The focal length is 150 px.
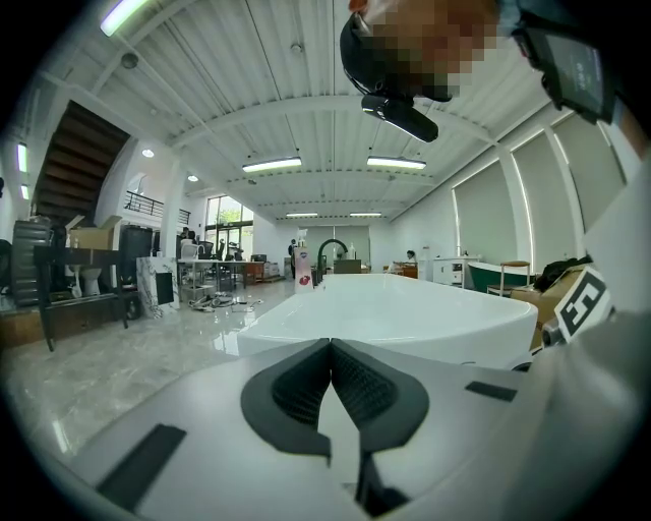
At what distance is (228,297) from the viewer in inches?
97.66

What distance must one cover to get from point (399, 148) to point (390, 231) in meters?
3.497

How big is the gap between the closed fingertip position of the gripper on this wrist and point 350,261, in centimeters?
264.7

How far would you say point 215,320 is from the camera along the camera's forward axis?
1.648m

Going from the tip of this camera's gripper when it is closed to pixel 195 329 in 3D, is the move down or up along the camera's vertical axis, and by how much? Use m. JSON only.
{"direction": "down", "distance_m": 0.706}

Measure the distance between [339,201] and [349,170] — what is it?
4.912ft

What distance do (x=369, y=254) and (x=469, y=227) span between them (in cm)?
304.6

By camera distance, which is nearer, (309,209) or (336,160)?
(336,160)

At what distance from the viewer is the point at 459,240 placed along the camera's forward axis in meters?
2.995

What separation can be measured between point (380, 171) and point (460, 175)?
1948mm

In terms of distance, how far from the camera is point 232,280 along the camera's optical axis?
381.4 centimetres

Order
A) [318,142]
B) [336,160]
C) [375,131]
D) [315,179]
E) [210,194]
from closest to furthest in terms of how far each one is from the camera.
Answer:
[375,131]
[318,142]
[336,160]
[315,179]
[210,194]

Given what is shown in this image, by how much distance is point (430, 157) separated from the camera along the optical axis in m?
2.503

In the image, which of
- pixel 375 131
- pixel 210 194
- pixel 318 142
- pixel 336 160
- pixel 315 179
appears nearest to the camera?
pixel 375 131

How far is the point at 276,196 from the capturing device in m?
4.447

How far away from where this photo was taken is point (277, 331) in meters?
0.251

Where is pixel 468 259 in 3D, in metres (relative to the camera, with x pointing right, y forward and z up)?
(2.595, 2.260, 0.027)

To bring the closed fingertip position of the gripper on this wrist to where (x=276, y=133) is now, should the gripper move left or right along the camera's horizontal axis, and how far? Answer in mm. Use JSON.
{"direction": "left", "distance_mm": 886}

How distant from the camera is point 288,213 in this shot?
15.577 feet

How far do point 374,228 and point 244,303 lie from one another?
14.676 feet

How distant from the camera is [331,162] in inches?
117.88

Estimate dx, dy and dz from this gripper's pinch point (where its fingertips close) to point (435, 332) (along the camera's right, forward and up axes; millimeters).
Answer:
(179, 111, -69)

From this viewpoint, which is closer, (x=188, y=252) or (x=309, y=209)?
(x=188, y=252)

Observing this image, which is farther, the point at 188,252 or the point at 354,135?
the point at 188,252

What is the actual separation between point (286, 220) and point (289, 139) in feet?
9.540

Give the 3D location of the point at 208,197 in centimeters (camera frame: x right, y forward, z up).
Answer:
(-463.3, 480.4, 246.0)

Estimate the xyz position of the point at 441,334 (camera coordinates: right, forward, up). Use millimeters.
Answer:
(189, 207, -121)
